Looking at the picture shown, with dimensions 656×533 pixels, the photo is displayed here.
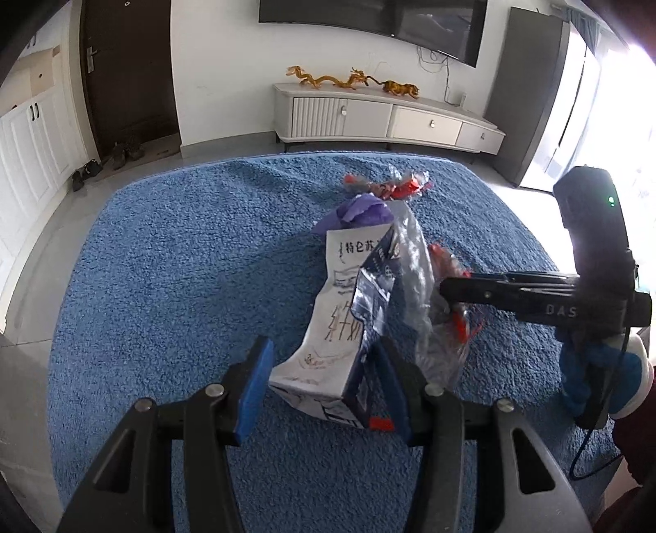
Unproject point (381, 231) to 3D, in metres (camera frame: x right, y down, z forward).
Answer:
(0.037, -0.029, 0.162)

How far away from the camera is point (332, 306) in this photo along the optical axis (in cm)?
13.8

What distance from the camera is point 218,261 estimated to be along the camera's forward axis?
0.20m

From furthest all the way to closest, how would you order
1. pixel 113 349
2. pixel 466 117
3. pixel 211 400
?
pixel 466 117 → pixel 113 349 → pixel 211 400

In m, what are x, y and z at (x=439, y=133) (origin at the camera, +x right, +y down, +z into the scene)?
(0.775, -0.969, 1.376)

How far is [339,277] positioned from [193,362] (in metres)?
0.11

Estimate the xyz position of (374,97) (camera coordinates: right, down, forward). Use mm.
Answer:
(274, -977, 1104)

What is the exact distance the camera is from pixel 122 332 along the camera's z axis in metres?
0.14

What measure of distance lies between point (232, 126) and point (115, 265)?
4.702 ft

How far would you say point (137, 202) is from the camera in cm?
23.6

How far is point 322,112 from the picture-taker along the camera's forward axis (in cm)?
110.6

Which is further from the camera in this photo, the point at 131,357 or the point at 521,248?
the point at 521,248

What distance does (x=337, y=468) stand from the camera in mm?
112

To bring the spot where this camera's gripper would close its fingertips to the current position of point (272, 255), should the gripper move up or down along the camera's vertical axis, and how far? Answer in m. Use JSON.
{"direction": "up", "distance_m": 0.052}

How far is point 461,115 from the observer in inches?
50.87

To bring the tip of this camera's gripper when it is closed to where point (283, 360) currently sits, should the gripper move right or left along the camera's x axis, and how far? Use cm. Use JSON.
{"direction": "left", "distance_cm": 2.6}

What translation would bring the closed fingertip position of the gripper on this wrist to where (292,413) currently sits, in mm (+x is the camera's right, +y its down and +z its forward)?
(-19, 46, 0)

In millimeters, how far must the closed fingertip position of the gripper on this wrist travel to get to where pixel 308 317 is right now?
45

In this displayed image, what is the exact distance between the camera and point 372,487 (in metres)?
0.10

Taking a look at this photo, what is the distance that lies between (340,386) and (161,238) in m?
0.21

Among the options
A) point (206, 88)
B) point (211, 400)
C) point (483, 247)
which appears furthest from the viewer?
point (206, 88)

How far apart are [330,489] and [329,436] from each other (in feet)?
0.11

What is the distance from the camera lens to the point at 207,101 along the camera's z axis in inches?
42.05

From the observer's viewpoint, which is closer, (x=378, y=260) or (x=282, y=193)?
(x=378, y=260)

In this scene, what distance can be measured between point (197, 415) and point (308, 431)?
85 mm

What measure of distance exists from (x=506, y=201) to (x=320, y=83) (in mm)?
1428

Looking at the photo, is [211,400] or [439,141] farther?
[439,141]
